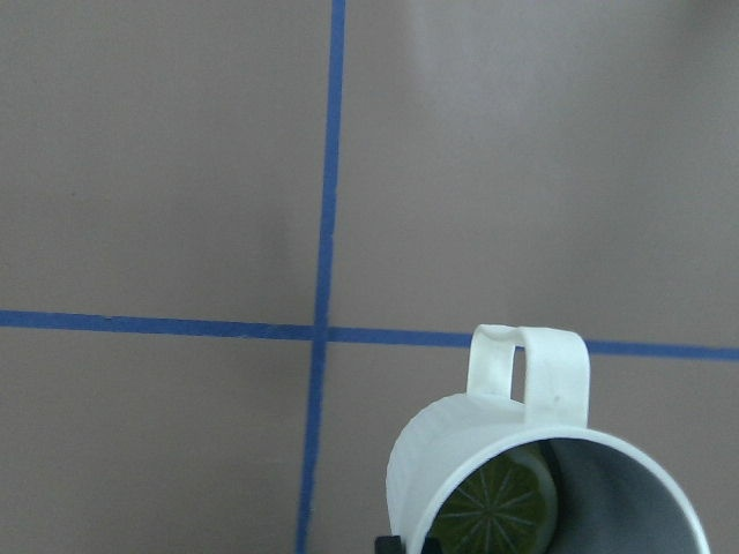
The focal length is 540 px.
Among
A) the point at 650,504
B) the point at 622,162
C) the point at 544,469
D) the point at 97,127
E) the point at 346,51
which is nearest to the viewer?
the point at 650,504

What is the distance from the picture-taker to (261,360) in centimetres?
35.1

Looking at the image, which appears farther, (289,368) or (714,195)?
(714,195)

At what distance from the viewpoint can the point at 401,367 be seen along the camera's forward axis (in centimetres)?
36.7

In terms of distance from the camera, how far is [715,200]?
0.437m

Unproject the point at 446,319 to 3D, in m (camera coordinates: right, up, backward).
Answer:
(0.054, -0.027, -0.379)

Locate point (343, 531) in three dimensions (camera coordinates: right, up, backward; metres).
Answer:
(-0.017, -0.161, -0.344)

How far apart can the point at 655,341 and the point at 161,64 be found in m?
0.411

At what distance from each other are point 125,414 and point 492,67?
1.181ft

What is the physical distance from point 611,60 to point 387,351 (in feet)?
0.996

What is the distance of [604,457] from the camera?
0.191 meters

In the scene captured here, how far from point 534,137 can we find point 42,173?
0.346 meters

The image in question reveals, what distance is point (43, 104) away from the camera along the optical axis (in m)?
0.350

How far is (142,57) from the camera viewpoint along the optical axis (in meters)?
0.367

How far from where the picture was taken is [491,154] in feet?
1.331

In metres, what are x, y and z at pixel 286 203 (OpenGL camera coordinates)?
(-0.057, 0.053, -0.370)

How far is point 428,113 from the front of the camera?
15.79 inches

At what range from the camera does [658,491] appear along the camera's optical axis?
0.178 meters

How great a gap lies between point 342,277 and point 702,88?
0.351m

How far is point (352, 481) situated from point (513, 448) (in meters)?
0.160

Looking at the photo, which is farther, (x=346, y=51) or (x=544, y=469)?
(x=346, y=51)

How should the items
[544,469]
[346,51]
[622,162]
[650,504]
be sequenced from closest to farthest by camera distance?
[650,504] → [544,469] → [346,51] → [622,162]
